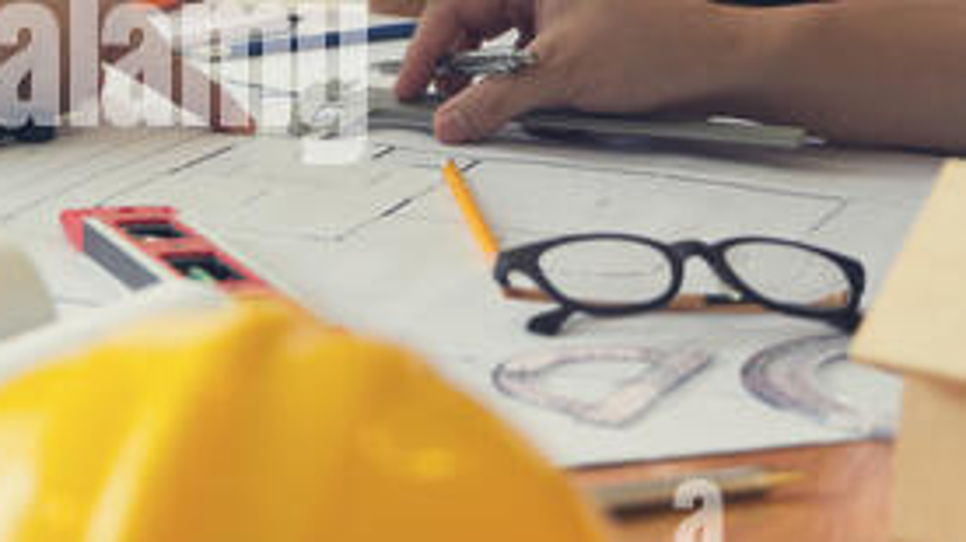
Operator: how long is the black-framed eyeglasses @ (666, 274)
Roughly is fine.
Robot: 0.15 metres
